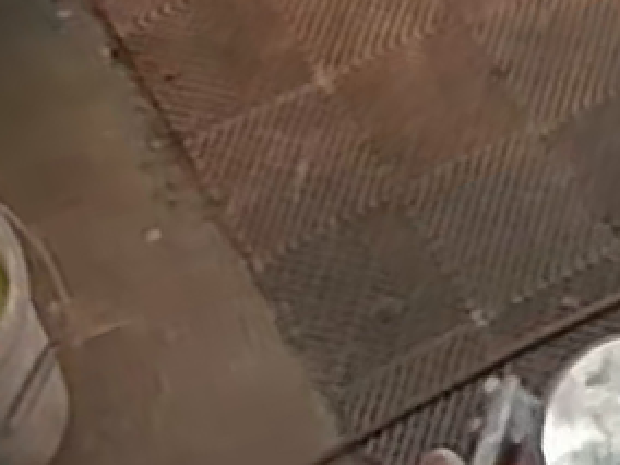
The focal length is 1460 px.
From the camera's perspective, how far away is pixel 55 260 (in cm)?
181.0

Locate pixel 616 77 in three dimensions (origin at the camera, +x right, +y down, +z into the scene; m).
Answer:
(0.401, -0.204, 1.890)

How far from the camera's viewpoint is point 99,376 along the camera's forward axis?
1731 mm

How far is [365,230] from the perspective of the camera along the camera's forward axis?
1.771m

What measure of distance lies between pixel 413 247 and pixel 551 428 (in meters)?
1.266

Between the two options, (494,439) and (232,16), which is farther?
(232,16)

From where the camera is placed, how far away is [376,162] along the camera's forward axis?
180.9 centimetres

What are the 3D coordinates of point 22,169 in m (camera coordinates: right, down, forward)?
(-0.350, -0.077, 1.855)

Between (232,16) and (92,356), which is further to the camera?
(232,16)

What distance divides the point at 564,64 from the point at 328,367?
511mm

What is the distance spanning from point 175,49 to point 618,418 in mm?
1477

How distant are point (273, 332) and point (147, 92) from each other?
0.378 metres

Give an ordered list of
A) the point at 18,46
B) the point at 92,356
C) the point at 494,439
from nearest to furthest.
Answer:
the point at 494,439 → the point at 92,356 → the point at 18,46

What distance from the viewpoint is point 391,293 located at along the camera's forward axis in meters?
1.768

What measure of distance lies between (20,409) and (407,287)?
0.498 meters

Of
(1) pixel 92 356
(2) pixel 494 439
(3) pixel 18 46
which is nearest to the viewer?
(2) pixel 494 439

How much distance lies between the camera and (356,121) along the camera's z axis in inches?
72.76

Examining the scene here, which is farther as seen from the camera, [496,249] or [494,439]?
[496,249]

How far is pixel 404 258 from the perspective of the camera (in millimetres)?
1778

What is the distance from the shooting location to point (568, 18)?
1.911 metres

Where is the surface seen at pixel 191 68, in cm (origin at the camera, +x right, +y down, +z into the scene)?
(-15.1, -21.0, 191.7)

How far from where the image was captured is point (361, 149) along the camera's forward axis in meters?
1.817

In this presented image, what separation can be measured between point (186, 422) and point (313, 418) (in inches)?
5.72
